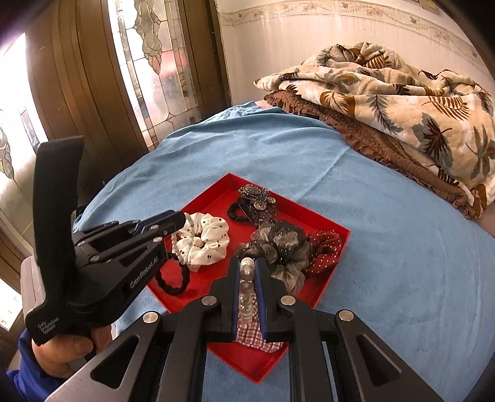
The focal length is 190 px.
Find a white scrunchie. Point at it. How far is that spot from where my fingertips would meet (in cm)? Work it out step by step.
Where the fingertips would meet: at (245, 265), depth: about 12.9 cm
White scrunchie: at (208, 249), depth: about 24.2 cm
Ahead = object depth - fingertip depth = 24.2 - 12.9 = 11.3 cm
Right of the fingertips: about -4.7 cm
Down from the fingertips: about 1.0 cm
Straight-line distance = sqrt(ahead^2 + right^2 + down^2) = sqrt(11.3^2 + (-4.7)^2 + 1.0^2) = 12.3 cm
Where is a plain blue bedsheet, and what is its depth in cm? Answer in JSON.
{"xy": [389, 257], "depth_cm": 23.9}
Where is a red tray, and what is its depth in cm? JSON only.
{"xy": [253, 363], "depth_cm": 16.8}
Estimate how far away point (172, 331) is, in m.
0.061
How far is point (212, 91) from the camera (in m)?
0.928
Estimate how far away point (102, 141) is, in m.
0.624
